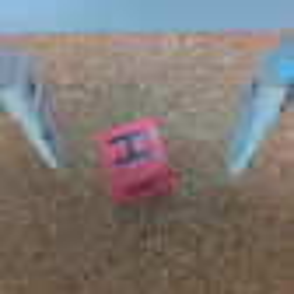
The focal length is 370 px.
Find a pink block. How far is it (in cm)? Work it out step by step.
Location: (134, 162)
Edge pixels: (104, 169), (161, 151)
Apparent size = √((161 − 104)² + (169 − 151)²) = 60 px
Actual size ≈ 3.2 cm
Depth = focal length × actual size ÷ apparent size = 370 × 3.2 ÷ 60 = 19.7 cm
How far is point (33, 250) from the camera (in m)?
0.224
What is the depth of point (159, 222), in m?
0.223
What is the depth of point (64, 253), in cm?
22.1
